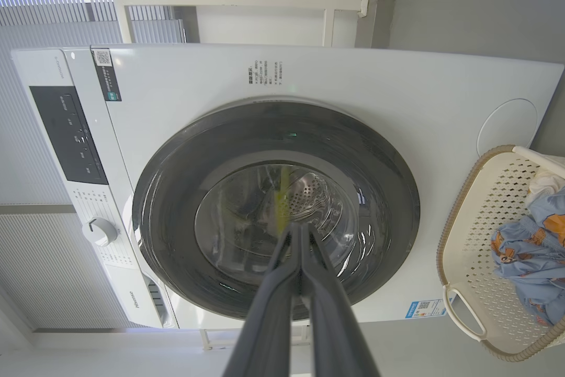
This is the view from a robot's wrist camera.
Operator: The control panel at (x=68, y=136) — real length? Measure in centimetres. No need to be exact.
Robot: 15 cm.
